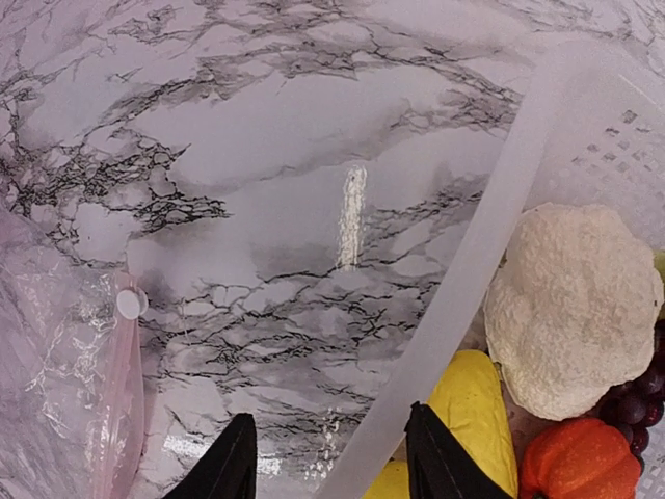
Question: Estimate how much forward motion is left before the fingertips draw level with the bag at x=70, y=353.
Answer: About 9.5cm along the axis.

Question: How distant is the food at x=583, y=456 from the gripper fingertips?
Answer: approx 13.7cm

Question: How far from the tips of my gripper is the white basket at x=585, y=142?
Answer: The gap is 25.2cm.

Question: Gripper-to-cauliflower alignment offset, please.
Answer: The move is 10.7cm to the right and 1.0cm up.

Question: how much to nudge the hand left or right for the bag at x=70, y=353
Answer: Probably 18.9cm to the left.

